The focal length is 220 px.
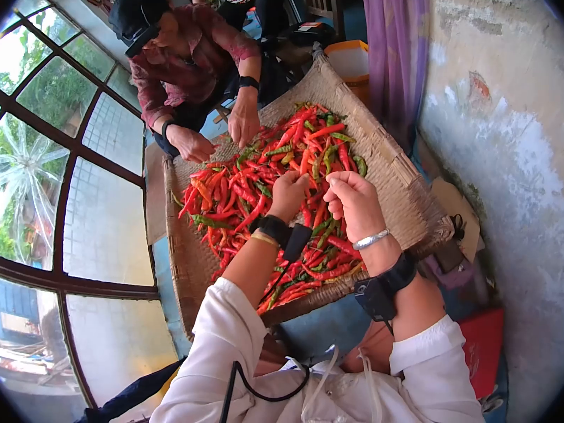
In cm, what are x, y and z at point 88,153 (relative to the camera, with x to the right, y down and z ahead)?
(-115.8, -33.4, 87.0)

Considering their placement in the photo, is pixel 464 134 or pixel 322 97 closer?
pixel 464 134

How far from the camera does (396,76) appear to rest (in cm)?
46.1

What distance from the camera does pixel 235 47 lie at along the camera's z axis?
1.705 ft

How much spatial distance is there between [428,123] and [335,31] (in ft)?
1.81

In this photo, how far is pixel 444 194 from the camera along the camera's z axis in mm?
520

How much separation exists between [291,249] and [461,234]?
0.52 meters

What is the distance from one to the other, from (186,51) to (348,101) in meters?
0.56

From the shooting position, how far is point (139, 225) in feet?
3.63

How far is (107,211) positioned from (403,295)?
1.30 meters

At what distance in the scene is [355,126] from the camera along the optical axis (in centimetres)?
47.1

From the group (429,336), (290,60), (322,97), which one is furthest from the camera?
(290,60)

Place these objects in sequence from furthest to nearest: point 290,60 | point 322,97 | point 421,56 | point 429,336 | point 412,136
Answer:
point 290,60
point 412,136
point 322,97
point 421,56
point 429,336

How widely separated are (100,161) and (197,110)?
2.573ft

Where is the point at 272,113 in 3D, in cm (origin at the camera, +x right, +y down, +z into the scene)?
(-2.9, -29.9, 61.7)

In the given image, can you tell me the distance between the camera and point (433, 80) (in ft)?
1.25

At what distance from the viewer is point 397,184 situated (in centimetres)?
38.3

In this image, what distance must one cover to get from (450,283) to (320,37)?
989 millimetres

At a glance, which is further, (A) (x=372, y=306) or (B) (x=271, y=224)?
(B) (x=271, y=224)

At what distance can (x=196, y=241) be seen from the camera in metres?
0.54

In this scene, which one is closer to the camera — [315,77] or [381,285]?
[381,285]

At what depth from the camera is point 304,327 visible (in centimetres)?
70.8

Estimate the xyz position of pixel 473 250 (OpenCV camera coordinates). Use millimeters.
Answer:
(564, 120, 445)
